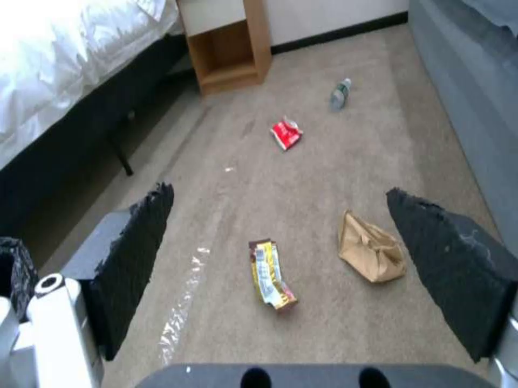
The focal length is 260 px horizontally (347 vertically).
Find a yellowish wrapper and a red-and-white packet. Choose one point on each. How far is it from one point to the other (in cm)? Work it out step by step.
Yellowish wrapper: pixel (271, 275), depth: about 66.5 cm
Red-and-white packet: pixel (286, 133), depth: about 107.1 cm
Difference across the image: about 35.0 cm
Depth difference = 107.1 - 66.5 = 40.6 cm
Total distance = sqrt(difference across the image^2 + depth difference^2) = sqrt(35.0^2 + 40.6^2) = 53.6 cm
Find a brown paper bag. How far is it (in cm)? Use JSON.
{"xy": [372, 250], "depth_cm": 57.7}
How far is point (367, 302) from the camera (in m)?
0.56
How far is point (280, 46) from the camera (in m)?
1.81
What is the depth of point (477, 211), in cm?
62.8
